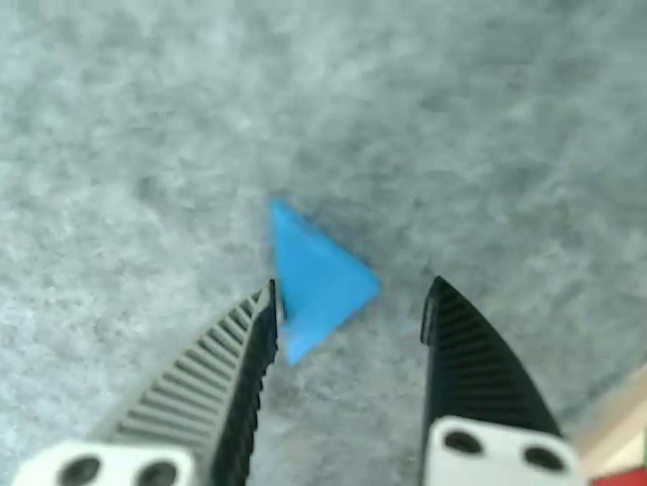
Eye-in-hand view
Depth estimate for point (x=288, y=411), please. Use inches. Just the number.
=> 5.6
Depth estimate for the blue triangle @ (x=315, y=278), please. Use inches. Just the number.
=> 4.4
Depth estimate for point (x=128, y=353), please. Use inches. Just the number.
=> 5.2
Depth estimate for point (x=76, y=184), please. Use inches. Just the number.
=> 4.2
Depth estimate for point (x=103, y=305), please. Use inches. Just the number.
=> 4.8
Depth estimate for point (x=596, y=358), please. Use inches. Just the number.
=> 5.2
